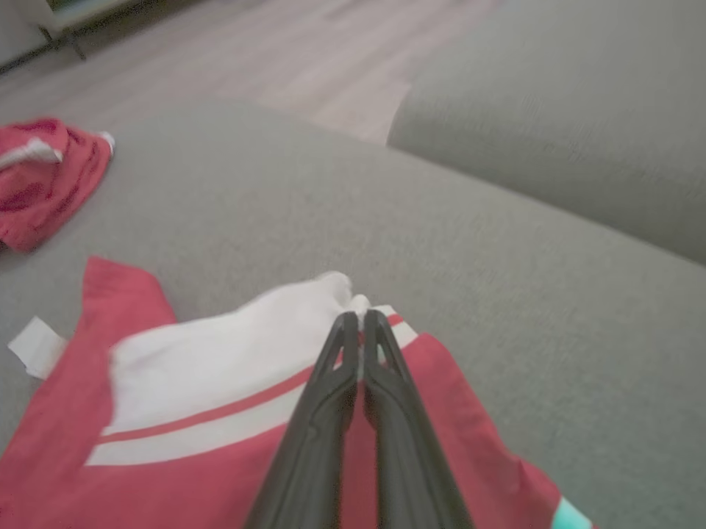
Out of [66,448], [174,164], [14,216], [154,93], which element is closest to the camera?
[66,448]

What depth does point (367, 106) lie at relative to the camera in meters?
1.12

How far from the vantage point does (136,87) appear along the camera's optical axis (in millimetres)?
1413

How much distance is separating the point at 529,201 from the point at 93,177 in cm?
36.8

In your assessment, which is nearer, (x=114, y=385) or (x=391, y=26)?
(x=114, y=385)

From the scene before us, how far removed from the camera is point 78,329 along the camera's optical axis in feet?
0.67

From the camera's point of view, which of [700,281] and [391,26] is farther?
[391,26]

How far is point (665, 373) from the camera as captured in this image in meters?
0.16

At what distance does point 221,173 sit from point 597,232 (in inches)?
11.40

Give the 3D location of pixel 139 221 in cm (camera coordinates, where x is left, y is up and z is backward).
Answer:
(16.7, 3.3, -28.5)

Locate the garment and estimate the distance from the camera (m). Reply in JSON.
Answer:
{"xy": [201, 366], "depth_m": 0.174}

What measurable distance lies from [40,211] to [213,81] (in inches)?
49.67

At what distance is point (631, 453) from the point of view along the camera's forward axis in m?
0.14

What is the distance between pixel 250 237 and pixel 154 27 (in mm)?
2132

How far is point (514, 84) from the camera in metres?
0.41

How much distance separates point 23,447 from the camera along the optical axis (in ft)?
0.55

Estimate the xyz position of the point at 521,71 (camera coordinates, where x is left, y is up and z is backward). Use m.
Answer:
(-0.188, 0.215, -0.413)

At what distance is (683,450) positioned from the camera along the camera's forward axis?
140 mm
